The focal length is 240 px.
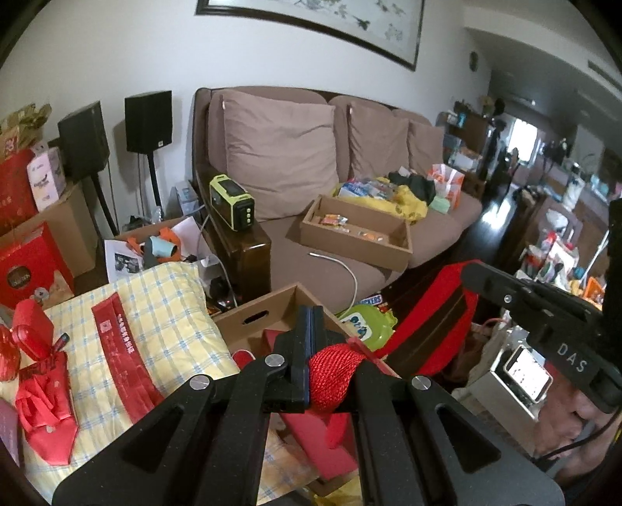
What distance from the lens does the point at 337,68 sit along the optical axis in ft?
3.66

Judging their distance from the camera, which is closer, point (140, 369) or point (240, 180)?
point (140, 369)

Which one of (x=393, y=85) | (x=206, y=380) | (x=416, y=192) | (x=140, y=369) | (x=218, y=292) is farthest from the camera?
(x=393, y=85)

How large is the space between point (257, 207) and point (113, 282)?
0.59 meters

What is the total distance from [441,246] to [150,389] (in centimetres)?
122.5

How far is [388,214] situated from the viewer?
0.90 metres

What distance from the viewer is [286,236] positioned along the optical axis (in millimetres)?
843

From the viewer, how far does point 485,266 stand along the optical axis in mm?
123

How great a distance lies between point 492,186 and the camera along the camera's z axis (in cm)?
315.8

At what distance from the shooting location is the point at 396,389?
6.7cm

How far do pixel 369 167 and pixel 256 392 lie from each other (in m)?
1.30

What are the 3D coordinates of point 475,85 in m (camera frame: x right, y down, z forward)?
(2.354, -2.329, 2.153)

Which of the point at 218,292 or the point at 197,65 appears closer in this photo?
the point at 218,292

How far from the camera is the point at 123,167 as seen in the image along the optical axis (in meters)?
0.78

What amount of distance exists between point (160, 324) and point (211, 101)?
873mm

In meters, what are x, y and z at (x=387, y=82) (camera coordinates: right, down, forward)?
(0.571, -1.226, 1.376)

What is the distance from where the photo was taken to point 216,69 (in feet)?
2.58

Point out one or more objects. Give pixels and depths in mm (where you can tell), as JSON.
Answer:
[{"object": "red cord handle", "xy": [331, 370]}, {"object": "checked cloth", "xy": [171, 311], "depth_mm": 330}, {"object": "open cardboard box", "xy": [268, 315], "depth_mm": 548}]
